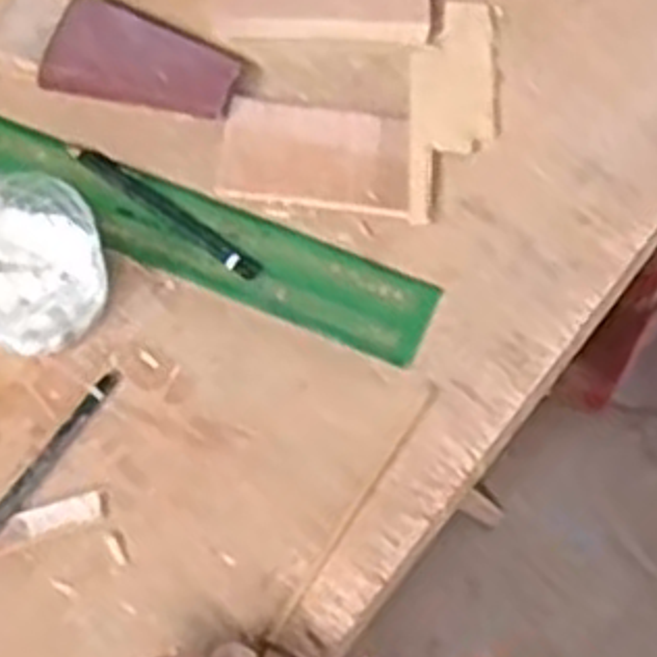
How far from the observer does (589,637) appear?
4.583 ft

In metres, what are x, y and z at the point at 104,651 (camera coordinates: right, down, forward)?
(-0.096, 0.137, 0.585)

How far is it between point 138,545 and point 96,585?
24mm

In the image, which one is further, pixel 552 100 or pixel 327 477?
pixel 552 100

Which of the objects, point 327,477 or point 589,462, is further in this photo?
point 589,462

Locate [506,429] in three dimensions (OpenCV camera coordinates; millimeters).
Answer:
(83, 46, 636)

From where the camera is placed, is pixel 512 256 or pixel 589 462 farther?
pixel 589 462

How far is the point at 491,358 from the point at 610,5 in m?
0.227

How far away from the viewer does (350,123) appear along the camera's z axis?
2.264 ft

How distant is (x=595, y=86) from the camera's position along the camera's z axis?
712 mm

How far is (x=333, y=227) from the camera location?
671 mm

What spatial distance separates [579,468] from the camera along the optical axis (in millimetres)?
1442

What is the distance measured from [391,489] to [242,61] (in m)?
0.243

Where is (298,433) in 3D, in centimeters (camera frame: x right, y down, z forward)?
(-1.4, 4.8, 62.6)

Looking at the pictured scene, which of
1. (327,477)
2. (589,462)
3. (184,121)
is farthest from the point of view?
(589,462)

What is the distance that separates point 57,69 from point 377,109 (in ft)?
0.554

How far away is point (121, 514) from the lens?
1.995 feet

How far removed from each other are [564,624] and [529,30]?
0.828m

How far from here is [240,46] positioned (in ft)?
2.328

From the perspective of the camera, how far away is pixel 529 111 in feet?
2.304

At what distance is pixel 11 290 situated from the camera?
63.2 cm

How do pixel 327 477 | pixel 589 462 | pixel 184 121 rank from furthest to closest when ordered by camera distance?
pixel 589 462 > pixel 184 121 > pixel 327 477

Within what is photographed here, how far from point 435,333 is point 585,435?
839 millimetres
